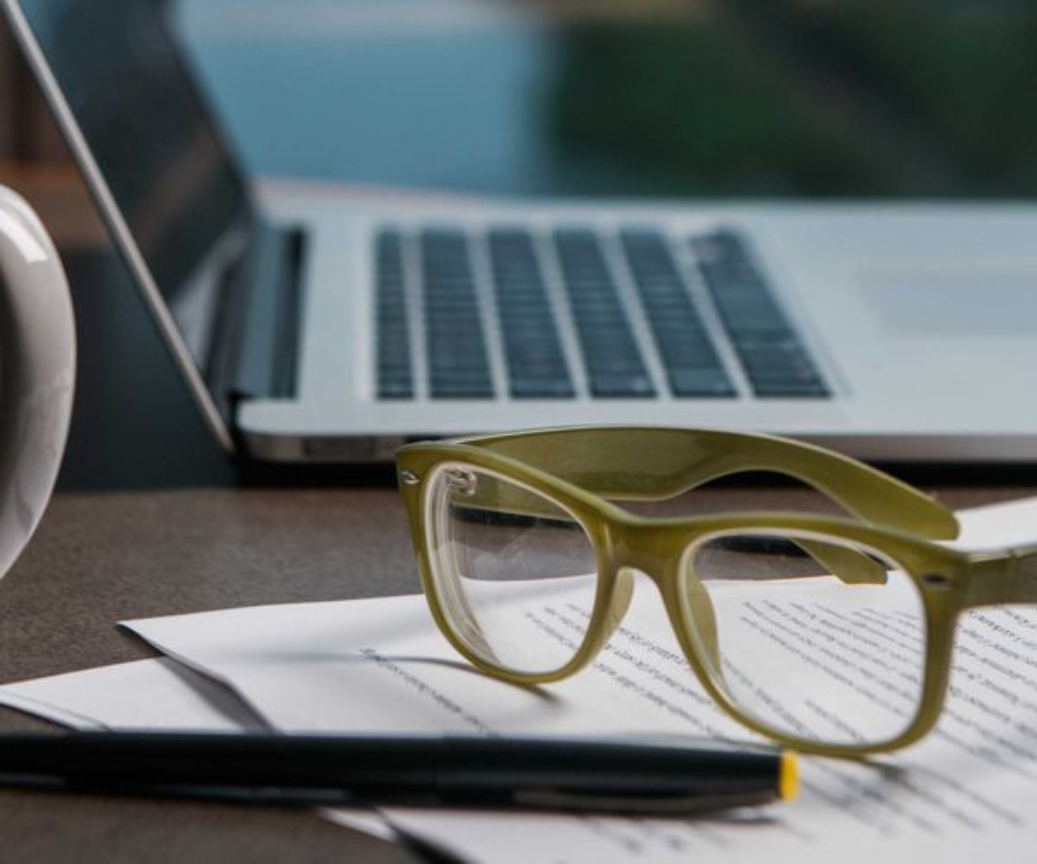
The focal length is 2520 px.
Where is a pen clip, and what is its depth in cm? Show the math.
Pixel: (636, 800)
Edge pixels: (512, 800), (771, 800)
Size in the image = 771 − 512 = 259 px
True size ≈ 5.1 cm
Depth = focal length × true size / size in the image = 2520 × 5.1 / 259 = 49.6 cm
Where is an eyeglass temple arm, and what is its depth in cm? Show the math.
Pixel: (718, 458)
Edge pixels: (465, 441), (953, 514)
Size in the image = √((953 − 465)² + (514 − 441)²) = 493 px
True size ≈ 11.3 cm
Depth = focal length × true size / size in the image = 2520 × 11.3 / 493 = 57.8 cm
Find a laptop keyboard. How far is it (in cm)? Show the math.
Pixel: (579, 317)
Edge pixels: (375, 303), (797, 334)
Size in the image = √((797 − 375)² + (334 − 303)²) = 423 px
True size ≈ 13.0 cm
Depth = focal length × true size / size in the image = 2520 × 13.0 / 423 = 77.4 cm
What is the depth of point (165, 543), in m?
0.642
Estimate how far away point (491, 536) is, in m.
0.573
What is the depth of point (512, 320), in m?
0.765
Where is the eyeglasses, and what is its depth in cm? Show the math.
Pixel: (714, 578)
Edge pixels: (408, 510), (1036, 598)
Size in the image = √((1036 − 408)² + (598 − 510)²) = 634 px
True size ≈ 14.1 cm
Depth = focal length × true size / size in the image = 2520 × 14.1 / 634 = 56.0 cm
